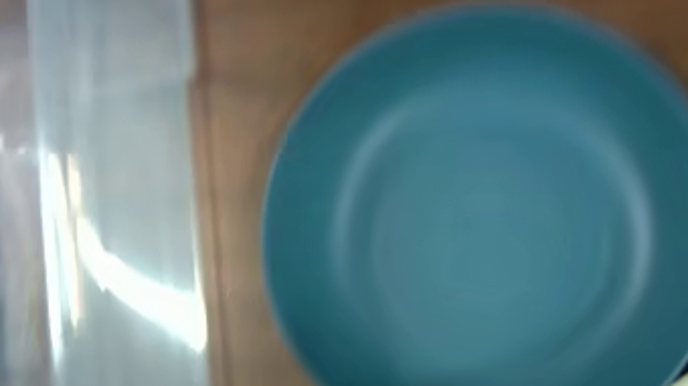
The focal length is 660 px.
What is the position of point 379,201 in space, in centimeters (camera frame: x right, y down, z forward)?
(1.9, 0.5, 34.4)

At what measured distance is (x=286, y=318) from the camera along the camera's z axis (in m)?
0.30

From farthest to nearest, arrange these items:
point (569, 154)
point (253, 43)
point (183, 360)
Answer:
1. point (253, 43)
2. point (183, 360)
3. point (569, 154)

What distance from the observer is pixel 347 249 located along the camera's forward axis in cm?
33.6

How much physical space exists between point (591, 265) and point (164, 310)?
22.0cm

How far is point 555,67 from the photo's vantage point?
30.4cm

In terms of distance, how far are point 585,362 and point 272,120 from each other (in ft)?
0.68

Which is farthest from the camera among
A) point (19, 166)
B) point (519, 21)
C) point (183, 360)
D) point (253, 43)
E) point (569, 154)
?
point (19, 166)

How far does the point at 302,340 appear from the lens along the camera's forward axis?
0.30 metres

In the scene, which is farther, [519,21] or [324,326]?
[324,326]

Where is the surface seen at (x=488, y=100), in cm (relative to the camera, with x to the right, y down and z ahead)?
(7.2, -4.6, 32.6)

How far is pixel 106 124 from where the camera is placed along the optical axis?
0.34m

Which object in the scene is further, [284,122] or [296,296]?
[284,122]

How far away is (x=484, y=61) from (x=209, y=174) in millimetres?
162

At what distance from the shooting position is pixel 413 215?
33.8 cm

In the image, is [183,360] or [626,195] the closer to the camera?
[626,195]

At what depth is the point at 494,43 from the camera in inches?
12.16

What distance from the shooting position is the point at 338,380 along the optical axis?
11.77 inches

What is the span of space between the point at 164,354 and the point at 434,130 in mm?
181

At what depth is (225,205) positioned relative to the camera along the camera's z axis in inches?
14.59

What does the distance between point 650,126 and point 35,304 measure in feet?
1.14

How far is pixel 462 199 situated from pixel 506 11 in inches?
3.65

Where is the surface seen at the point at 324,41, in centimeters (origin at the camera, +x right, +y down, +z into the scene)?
(-0.9, -8.1, 36.8)
